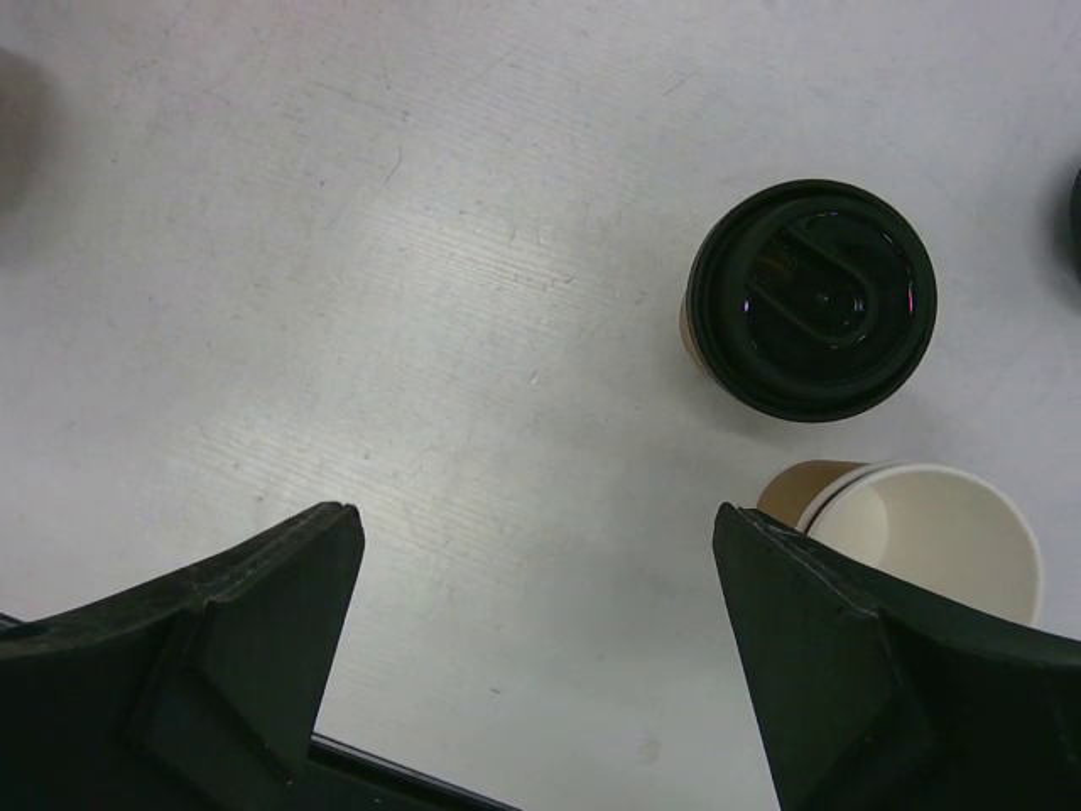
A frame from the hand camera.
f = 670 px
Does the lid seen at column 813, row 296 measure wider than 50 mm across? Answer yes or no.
yes
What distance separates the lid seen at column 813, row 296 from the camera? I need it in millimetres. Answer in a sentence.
The distance from the camera to the lid seen at column 813, row 296 comes out to 231 mm.
